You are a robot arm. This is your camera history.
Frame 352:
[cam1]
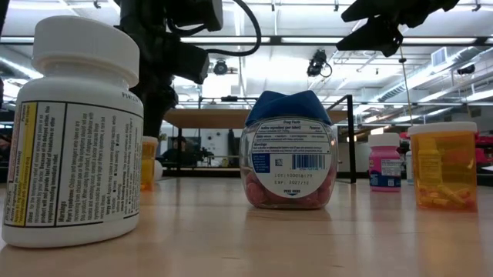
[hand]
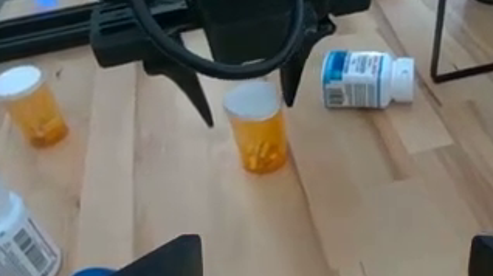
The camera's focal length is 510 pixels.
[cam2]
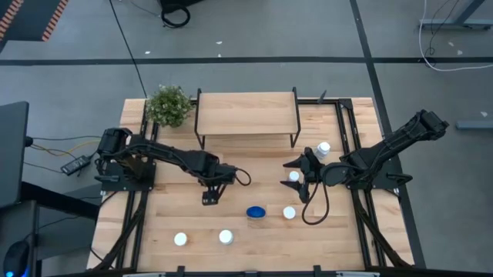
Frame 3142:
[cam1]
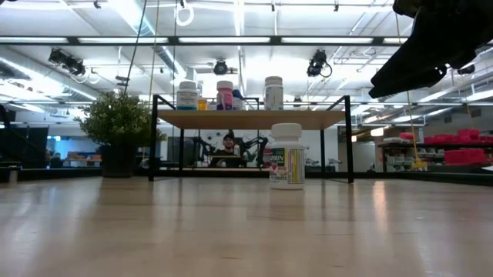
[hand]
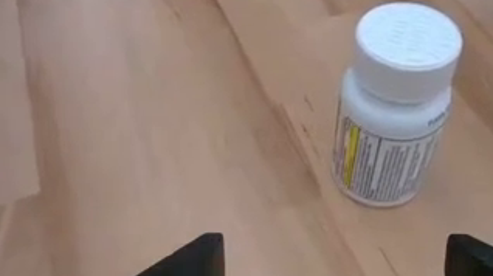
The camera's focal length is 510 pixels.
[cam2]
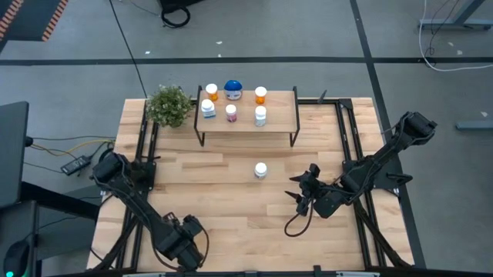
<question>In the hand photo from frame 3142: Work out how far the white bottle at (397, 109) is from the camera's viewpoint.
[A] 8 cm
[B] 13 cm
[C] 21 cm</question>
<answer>[C]</answer>
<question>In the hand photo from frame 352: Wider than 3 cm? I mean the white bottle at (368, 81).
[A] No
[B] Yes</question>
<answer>[B]</answer>
